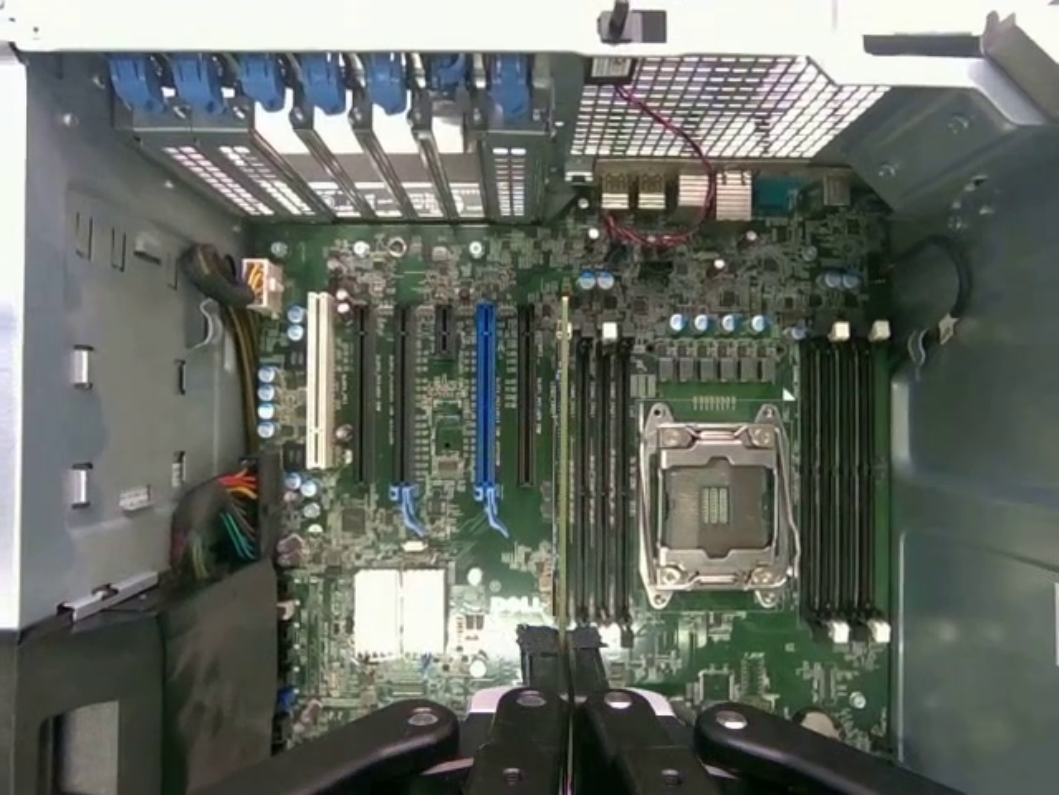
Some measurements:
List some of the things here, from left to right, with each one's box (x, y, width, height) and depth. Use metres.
- blue plastic latch: [109, 53, 56, 60]; 0.207 m
- blue plastic latch: [169, 53, 56, 63]; 0.208 m
- blue plastic latch: [238, 53, 47, 58]; 0.207 m
- white rectangular connector: [242, 258, 43, 58]; 0.305 m
- green motherboard: [255, 202, 635, 548]; 0.321 m
- blue plastic latch: [298, 53, 49, 63]; 0.205 m
- white rectangular connector: [306, 292, 30, 178]; 0.315 m
- black memory slot: [351, 305, 25, 179]; 0.323 m
- blue plastic latch: [361, 53, 48, 63]; 0.206 m
- black memory slot: [392, 305, 23, 179]; 0.326 m
- blue plastic latch: [427, 53, 41, 40]; 0.211 m
- black expansion slot: [434, 305, 23, 54]; 0.325 m
- blue expansion slot: [473, 303, 37, 235]; 0.316 m
- blue plastic latch: [488, 55, 43, 64]; 0.211 m
- black memory slot: [516, 305, 22, 182]; 0.325 m
- black memory slot: [571, 338, 21, 285]; 0.326 m
- black memory slot: [591, 344, 23, 280]; 0.327 m
- red wire: [604, 86, 112, 161]; 0.326 m
- black memory slot: [859, 344, 18, 275]; 0.328 m

